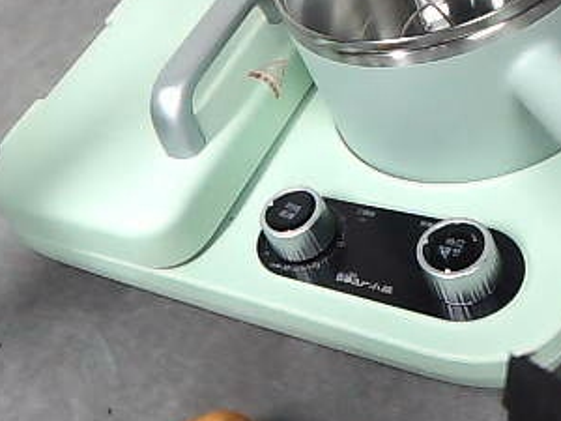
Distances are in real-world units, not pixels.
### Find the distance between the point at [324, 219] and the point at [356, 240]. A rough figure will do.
~18 mm.

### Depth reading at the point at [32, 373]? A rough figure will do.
~512 mm.

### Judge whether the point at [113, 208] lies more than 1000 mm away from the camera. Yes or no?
No.

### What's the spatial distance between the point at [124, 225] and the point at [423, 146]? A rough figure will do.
~161 mm.

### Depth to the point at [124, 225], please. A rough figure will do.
~443 mm.

